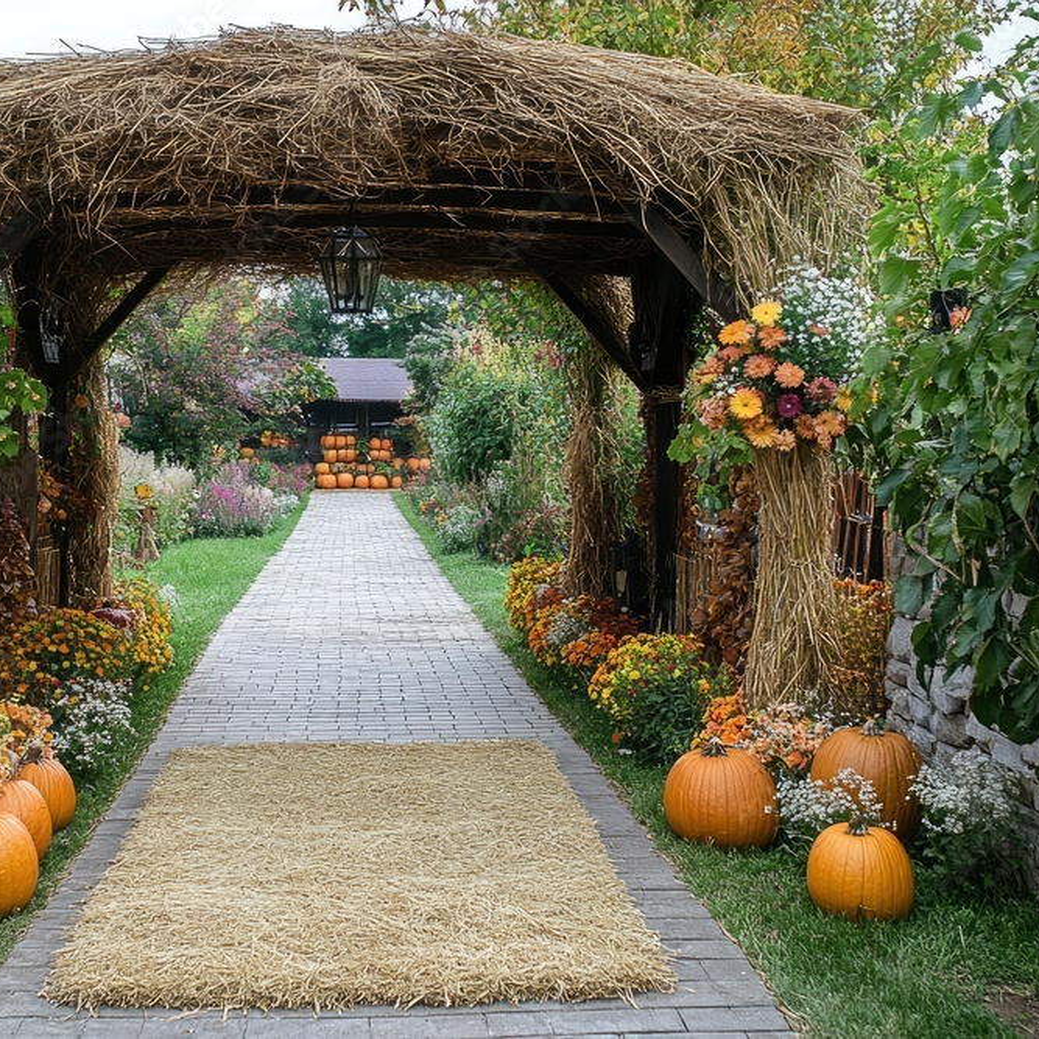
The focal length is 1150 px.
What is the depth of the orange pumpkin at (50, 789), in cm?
479.3
